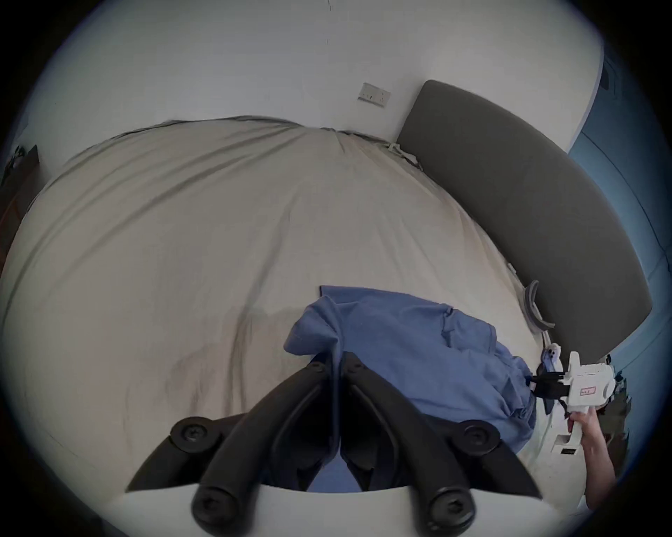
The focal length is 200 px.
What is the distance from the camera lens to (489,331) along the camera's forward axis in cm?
28.4

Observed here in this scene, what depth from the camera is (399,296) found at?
0.277 meters

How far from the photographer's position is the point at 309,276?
28.8 centimetres

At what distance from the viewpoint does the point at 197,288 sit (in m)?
0.218

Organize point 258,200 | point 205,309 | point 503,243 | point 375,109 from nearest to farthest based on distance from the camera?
1. point 205,309
2. point 258,200
3. point 503,243
4. point 375,109

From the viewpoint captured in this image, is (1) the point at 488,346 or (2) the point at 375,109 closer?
(1) the point at 488,346

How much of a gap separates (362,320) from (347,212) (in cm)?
25.8

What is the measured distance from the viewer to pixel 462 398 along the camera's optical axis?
0.638ft

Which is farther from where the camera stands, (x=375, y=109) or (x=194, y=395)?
(x=375, y=109)

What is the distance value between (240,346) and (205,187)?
1.087 ft

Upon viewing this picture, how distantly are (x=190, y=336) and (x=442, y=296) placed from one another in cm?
41.7

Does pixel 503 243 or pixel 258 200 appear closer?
pixel 258 200

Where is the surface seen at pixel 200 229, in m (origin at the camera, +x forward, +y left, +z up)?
(0.271, 0.221, 0.064)

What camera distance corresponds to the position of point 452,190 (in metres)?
0.760

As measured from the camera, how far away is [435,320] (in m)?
0.278

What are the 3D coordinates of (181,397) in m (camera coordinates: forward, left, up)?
(0.138, 0.164, -0.136)

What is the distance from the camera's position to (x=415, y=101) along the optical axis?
79.8 centimetres

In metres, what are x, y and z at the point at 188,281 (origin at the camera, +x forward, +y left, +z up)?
(0.218, 0.197, -0.016)

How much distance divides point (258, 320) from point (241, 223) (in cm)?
17.4

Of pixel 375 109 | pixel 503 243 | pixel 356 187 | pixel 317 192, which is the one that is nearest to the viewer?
pixel 317 192

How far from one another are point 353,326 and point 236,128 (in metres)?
0.812

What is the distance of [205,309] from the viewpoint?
208 millimetres

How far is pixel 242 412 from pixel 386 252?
34.6 centimetres
